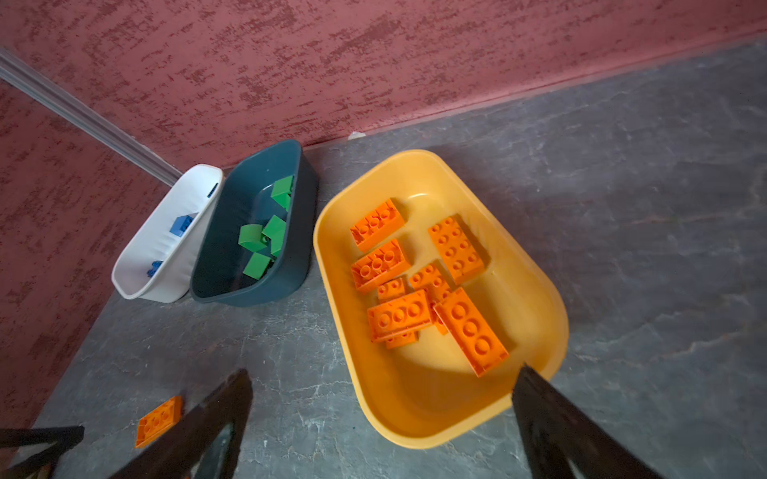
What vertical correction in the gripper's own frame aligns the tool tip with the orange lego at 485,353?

down 10 cm

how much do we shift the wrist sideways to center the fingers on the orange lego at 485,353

right 9 cm

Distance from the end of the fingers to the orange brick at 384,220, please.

24 cm

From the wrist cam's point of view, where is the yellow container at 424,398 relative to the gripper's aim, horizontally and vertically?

right 4 cm, down 15 cm

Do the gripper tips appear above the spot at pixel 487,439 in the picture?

yes

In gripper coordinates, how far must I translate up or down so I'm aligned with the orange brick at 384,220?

down 5 cm

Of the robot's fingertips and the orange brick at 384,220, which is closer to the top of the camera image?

the orange brick at 384,220

